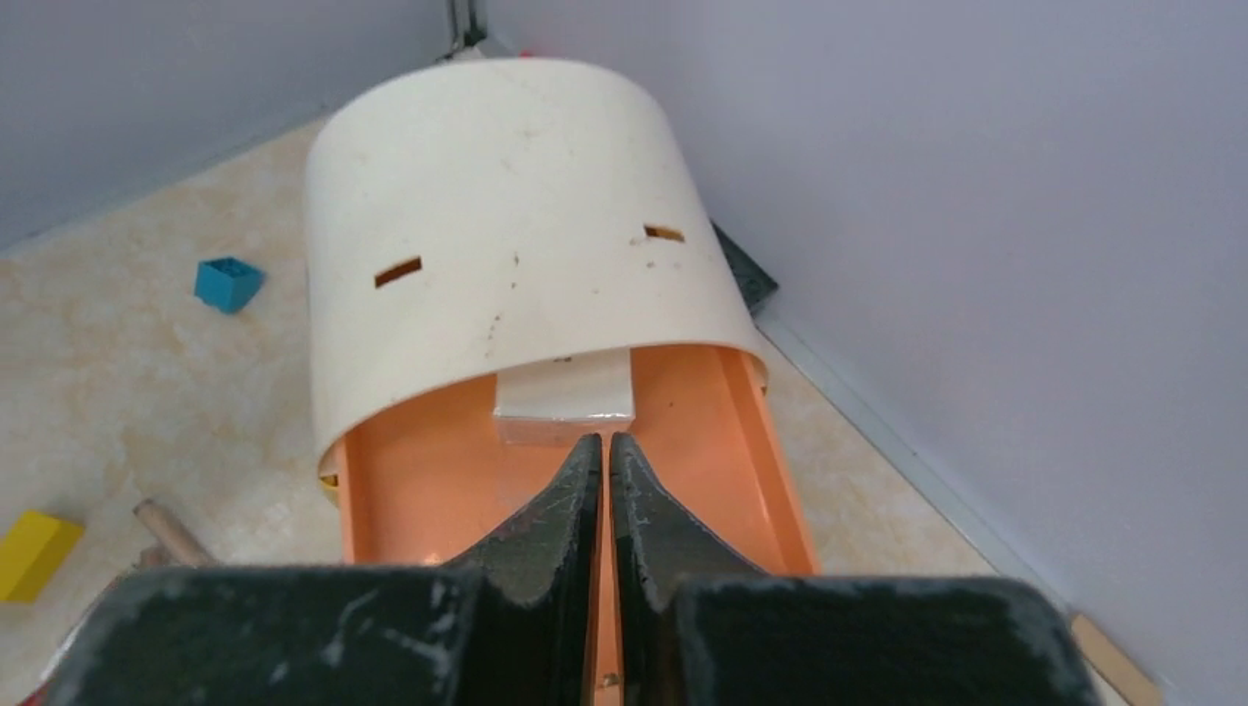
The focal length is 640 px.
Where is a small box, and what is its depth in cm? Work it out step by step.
Location: (227, 278)
Edge pixels: (214, 306), (237, 259)
Apparent span = √((237 − 214)² + (306 − 259)²) = 52 px
Physical span ≈ 4.1 cm
Distance from the camera = focal length × physical span / apparent span = 640 × 4.1 / 52 = 50.5 cm
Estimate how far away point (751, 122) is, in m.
0.475
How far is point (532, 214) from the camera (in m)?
0.266
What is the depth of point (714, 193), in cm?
56.0
